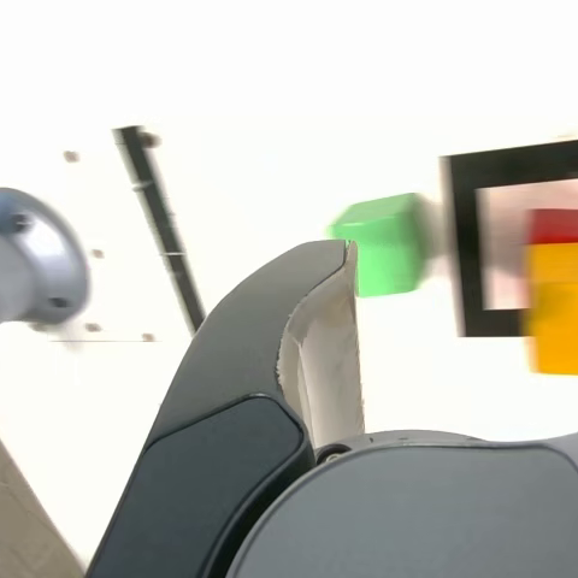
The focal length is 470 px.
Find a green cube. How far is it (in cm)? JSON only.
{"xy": [385, 225], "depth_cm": 21.9}
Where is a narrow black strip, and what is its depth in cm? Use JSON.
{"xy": [131, 147], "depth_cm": 28.4}
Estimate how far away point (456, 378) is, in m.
0.295
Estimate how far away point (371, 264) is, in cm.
22.9
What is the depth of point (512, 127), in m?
0.223
